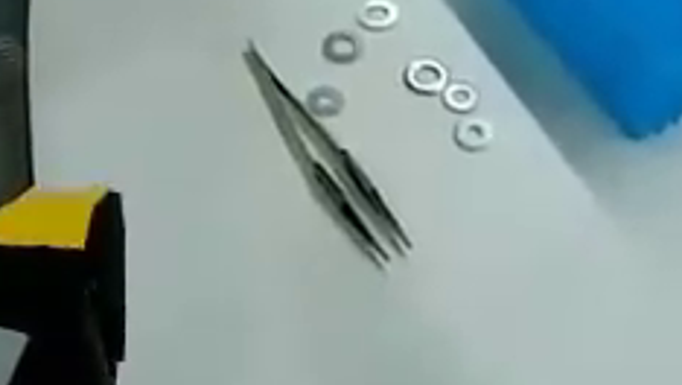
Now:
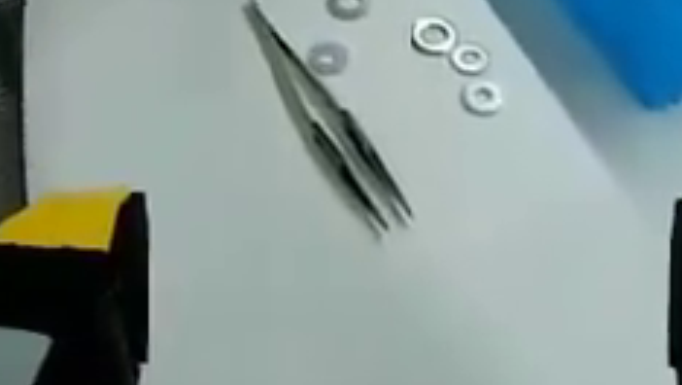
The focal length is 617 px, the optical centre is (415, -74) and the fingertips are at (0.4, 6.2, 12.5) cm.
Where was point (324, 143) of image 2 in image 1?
[325, 181]
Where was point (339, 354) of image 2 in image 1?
[344, 379]
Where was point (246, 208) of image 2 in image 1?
[251, 244]
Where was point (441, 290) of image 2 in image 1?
[437, 318]
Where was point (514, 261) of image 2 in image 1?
[508, 287]
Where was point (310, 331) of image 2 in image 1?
[315, 358]
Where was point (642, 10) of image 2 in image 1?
[626, 47]
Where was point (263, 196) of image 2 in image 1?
[268, 233]
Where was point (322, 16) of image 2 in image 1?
[318, 60]
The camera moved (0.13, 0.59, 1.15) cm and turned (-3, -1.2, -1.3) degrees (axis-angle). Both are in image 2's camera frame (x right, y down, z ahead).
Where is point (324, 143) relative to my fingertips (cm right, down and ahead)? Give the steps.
Match in image 1: (325, 181)
Lens distortion: too large to triangulate
Depth ≈ 21.4 cm
Right of the camera ≈ -3.3 cm
Down from the camera ≈ 7.9 cm
From the fingertips = (right, down, depth) - fingertips = (-3.3, 7.9, 21.4) - (0.4, 6.2, 12.5) = (-3.7, 1.7, 8.9) cm
If I closed now, would that point be between the fingertips? no
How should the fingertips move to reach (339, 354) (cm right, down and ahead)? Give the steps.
Match in image 1: (344, 379)
Lens distortion: too large to triangulate
Depth ≈ 15.2 cm
Right of the camera ≈ -2.3 cm
Down from the camera ≈ 12.8 cm
From the fingertips = (right, down, depth) - fingertips = (-2.3, 12.8, 15.2) - (0.4, 6.2, 12.5) = (-2.7, 6.6, 2.7) cm
If I closed now, would that point be between the fingertips? no
